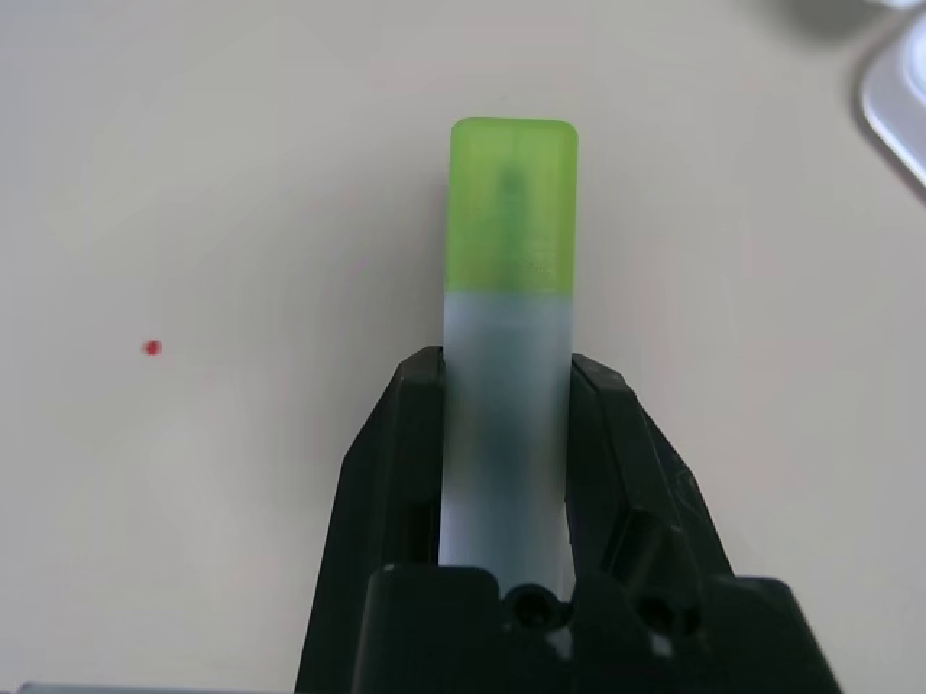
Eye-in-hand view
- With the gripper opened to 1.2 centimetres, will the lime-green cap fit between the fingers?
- no
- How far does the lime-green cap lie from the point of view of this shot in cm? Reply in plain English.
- Approximately 10.7 centimetres.
